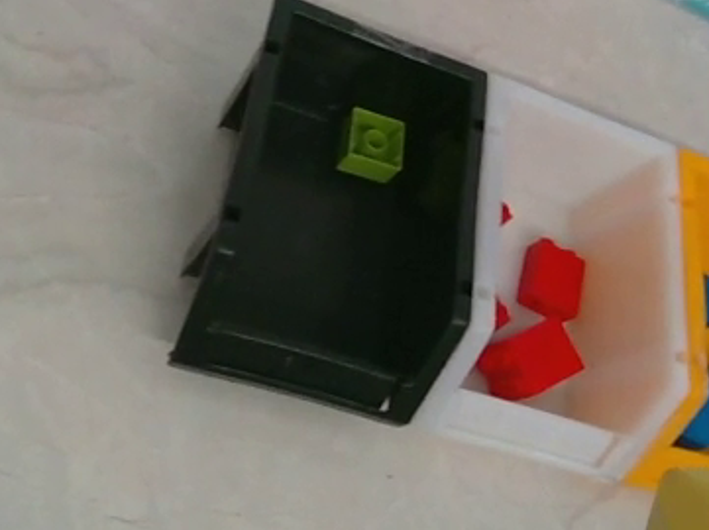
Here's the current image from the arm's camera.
Question: Scanning this photo from bottom to top, which do you reach first, the lime green lego at <374, 140> or the larger red lego at <523, 366>?
Answer: the larger red lego

Question: Would pushing the lime green lego at <374, 140> toward the gripper mean moving it leftward in the camera's view?
Answer: yes

Question: Which of the lime green lego at <374, 140> or the larger red lego at <523, 366> leaves more empty space between itself and the top of the image?
Answer: the larger red lego

Question: Which side should I shove the larger red lego at <523, 366> from, left or right, so it slides out of the frame across the more distant side edge?
Answer: right

Question: Is a rightward move in the image the correct choice for getting from the larger red lego at <523, 366> to the lime green lego at <374, 140>?
Answer: no

